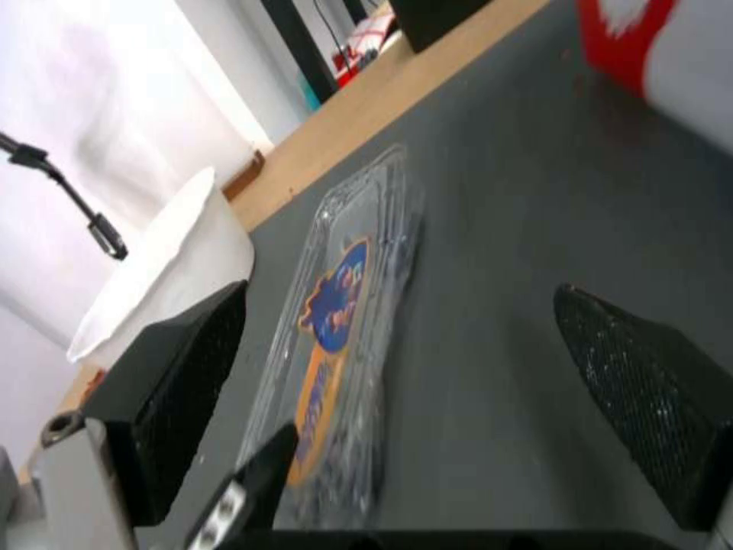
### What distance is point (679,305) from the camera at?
around 15.5 centimetres

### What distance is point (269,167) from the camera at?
around 68.4 centimetres

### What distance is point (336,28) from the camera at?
around 105.8 centimetres

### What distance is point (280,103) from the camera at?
around 79.7 centimetres

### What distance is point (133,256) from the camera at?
around 51.9 centimetres

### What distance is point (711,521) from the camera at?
around 7.1 centimetres

